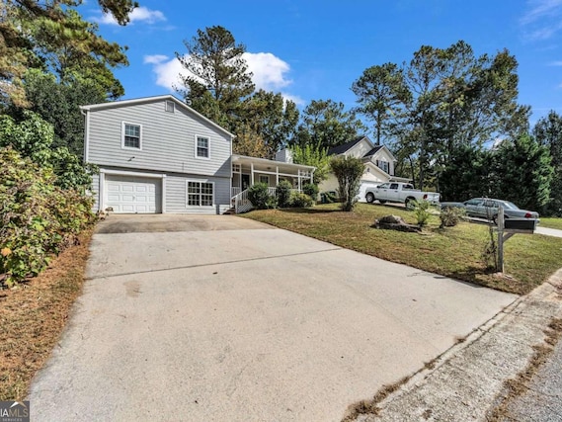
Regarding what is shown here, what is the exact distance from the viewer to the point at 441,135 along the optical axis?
102 feet

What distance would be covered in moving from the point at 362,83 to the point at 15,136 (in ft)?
117

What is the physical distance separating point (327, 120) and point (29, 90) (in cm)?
3019

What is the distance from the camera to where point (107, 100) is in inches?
951

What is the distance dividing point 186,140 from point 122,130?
3.10 meters

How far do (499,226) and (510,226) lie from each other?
0.19m

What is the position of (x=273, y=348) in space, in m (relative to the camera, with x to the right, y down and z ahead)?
(-0.08, 1.40, 2.82)

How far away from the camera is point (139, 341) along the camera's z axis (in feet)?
9.20

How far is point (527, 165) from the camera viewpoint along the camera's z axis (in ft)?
73.2

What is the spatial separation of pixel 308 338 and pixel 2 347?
112 inches

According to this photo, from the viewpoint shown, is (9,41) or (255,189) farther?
(255,189)

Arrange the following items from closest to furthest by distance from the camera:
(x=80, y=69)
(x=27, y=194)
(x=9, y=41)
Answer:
(x=27, y=194) → (x=9, y=41) → (x=80, y=69)

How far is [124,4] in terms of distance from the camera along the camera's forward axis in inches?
342

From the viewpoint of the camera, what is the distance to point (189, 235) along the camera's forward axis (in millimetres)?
8545

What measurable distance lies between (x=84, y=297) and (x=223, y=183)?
13.4m

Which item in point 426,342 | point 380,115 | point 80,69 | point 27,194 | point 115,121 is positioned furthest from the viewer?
point 380,115

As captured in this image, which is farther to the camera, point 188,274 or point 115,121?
point 115,121

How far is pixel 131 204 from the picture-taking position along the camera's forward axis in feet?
46.2

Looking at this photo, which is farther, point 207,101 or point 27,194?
point 207,101

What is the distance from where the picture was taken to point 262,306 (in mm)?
3801

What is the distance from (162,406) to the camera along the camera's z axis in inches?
77.9

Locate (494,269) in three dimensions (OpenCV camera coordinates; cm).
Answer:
(472, 129, 611)

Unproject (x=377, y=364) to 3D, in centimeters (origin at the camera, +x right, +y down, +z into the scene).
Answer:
(93, 147, 266)
